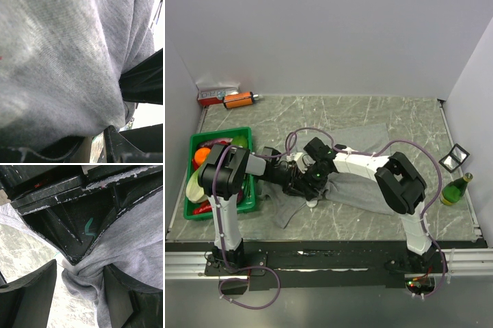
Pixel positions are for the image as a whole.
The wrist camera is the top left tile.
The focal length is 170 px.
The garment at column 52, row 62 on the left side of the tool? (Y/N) Y.
